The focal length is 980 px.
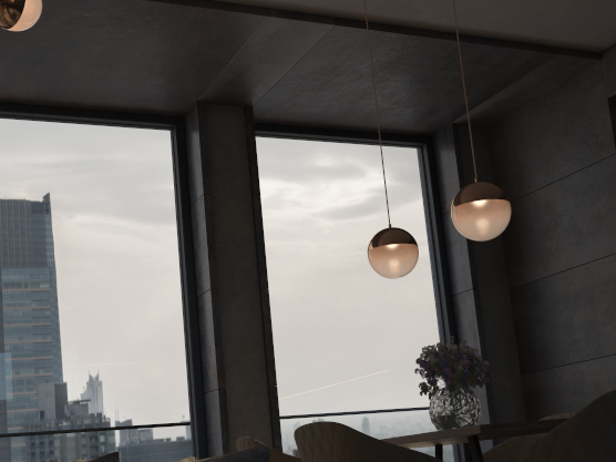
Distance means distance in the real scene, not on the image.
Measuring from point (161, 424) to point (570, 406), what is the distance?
2.61 metres

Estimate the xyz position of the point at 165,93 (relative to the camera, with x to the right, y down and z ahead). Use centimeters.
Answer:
(-87, -83, 601)

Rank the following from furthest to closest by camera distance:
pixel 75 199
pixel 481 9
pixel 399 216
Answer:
pixel 399 216 → pixel 75 199 → pixel 481 9

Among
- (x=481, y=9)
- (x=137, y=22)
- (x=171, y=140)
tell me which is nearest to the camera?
(x=137, y=22)

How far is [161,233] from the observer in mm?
6146

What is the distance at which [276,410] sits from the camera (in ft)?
19.2

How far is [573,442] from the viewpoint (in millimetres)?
3007

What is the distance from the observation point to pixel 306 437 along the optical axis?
3.42m

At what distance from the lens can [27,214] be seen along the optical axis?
19.1ft

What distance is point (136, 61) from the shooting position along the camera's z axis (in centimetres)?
553

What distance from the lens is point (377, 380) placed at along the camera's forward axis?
6.54m

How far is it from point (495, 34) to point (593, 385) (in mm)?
2239

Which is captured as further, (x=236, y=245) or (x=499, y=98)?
(x=499, y=98)

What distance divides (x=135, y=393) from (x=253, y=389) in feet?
2.30

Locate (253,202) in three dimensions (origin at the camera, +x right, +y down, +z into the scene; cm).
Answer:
(-35, -18, 616)

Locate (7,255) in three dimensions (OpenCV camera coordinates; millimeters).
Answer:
(-1753, 143, 5692)

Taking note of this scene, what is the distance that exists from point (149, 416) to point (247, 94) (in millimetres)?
2064

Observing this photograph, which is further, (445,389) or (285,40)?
(285,40)

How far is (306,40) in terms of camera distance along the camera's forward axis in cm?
547

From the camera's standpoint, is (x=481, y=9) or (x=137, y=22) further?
(x=481, y=9)

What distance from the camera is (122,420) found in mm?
5727

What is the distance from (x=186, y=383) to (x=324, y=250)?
135 cm

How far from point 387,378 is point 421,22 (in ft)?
7.89
